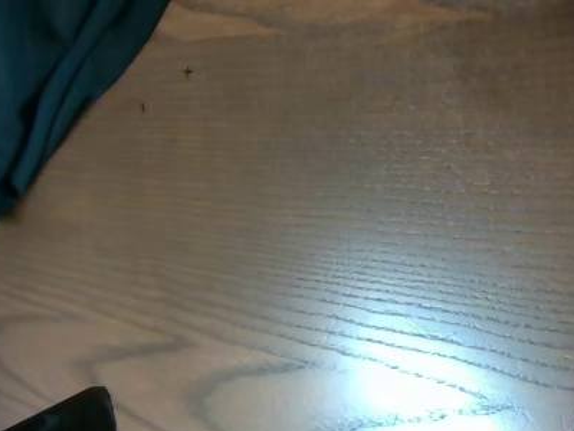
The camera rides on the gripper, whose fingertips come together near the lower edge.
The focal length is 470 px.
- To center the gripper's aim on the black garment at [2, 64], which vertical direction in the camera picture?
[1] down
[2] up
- [2] up
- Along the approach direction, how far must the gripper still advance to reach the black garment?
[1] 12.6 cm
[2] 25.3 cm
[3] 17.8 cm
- [2] 25.3 cm
